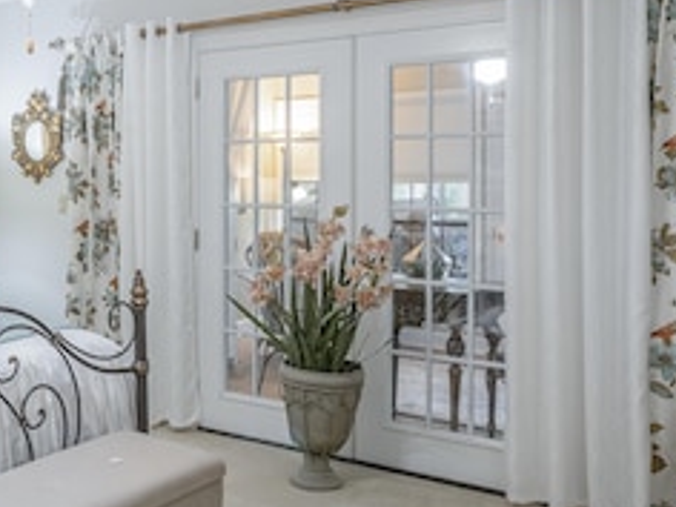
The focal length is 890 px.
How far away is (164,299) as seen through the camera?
484 cm

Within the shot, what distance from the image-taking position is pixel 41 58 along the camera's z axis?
520 cm

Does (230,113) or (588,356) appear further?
(230,113)

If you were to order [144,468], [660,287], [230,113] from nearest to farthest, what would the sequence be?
[144,468]
[660,287]
[230,113]

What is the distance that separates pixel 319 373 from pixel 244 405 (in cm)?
90

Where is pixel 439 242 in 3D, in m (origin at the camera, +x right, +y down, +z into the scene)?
(0.43, -0.07, 4.27)

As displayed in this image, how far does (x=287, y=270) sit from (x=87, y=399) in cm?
145

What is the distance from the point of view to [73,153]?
4.99 metres

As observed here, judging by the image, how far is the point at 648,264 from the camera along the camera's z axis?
3.76 m

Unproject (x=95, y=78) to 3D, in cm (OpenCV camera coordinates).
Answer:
(-139, -101, 493)

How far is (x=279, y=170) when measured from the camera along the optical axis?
15.2 ft

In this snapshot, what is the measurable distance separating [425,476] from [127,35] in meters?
2.73

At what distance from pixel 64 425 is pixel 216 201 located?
1.89 meters

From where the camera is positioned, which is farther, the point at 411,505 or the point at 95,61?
the point at 95,61

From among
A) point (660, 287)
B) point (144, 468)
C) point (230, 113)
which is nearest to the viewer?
point (144, 468)

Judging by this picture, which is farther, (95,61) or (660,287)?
(95,61)

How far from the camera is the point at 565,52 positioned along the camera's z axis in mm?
3876

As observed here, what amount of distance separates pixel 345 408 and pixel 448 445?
0.55 meters

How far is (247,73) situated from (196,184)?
67 centimetres

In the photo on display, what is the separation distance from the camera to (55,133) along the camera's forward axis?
5149mm

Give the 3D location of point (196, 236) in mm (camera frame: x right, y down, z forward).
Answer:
(-780, -96, 4832)

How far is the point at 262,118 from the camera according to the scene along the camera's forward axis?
4.65 m

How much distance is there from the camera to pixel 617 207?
153 inches
